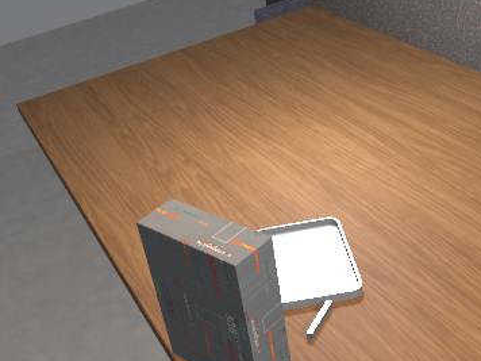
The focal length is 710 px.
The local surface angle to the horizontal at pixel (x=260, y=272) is 90°.
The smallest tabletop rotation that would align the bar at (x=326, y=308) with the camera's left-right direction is 62°.
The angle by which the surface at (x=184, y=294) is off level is 90°.
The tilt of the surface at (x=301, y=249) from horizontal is 0°.
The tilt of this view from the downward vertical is 60°.
